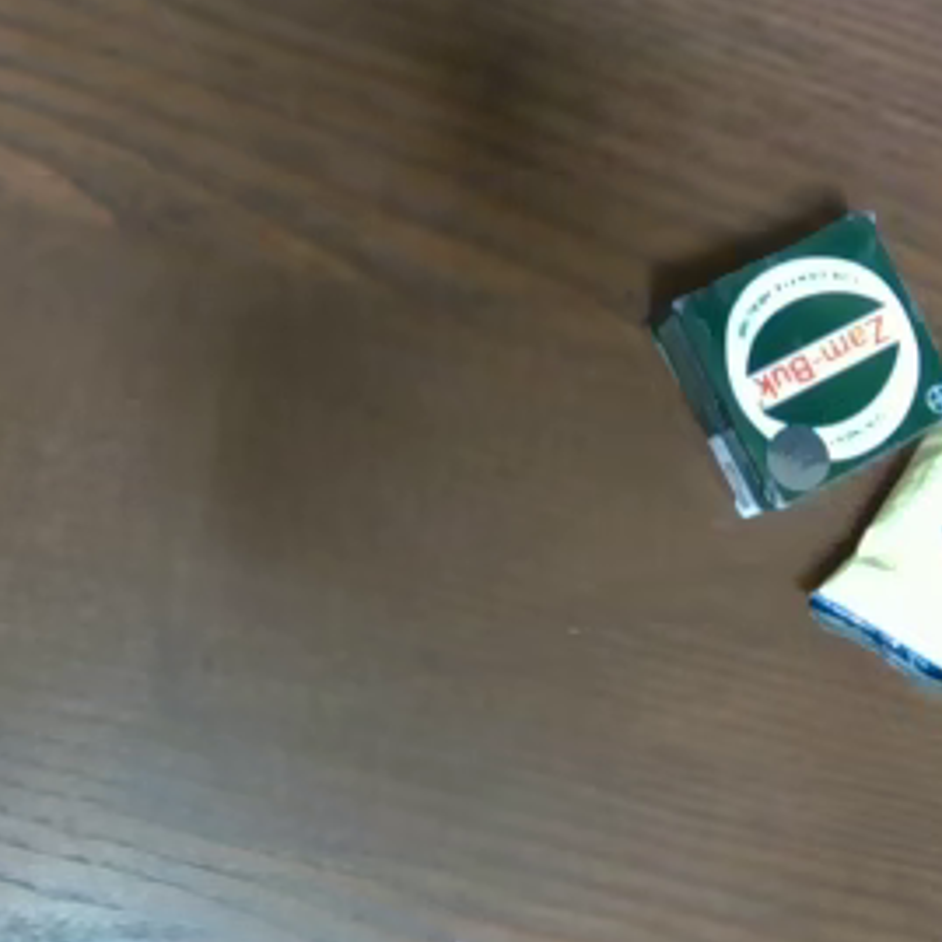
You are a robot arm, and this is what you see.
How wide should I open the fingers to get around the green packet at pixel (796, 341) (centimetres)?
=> 6.7 cm.
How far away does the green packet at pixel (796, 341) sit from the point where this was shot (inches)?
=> 12.0 in.
